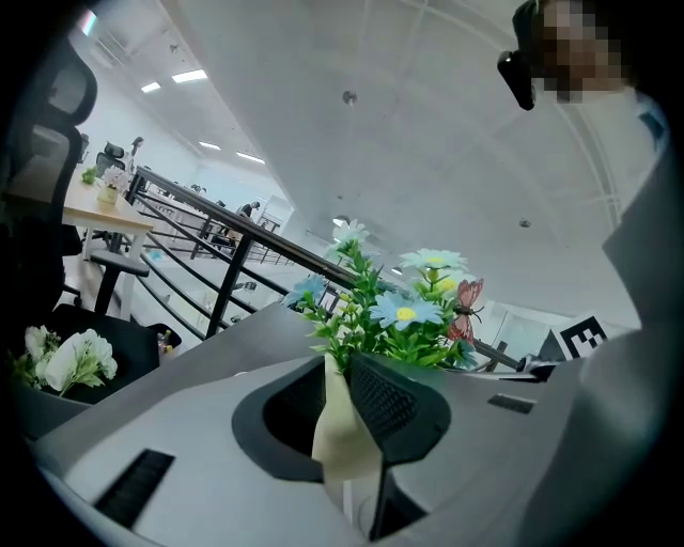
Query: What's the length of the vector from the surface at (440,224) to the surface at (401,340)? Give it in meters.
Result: 4.769 meters.
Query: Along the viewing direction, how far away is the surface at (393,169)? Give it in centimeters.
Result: 301.0 centimeters.
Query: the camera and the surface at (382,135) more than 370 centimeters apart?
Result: No.
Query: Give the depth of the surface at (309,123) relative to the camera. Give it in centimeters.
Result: 217.3 centimeters.
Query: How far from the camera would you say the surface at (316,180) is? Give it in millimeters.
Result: 4004 millimeters.
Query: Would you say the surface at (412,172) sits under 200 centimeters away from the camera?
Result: No.
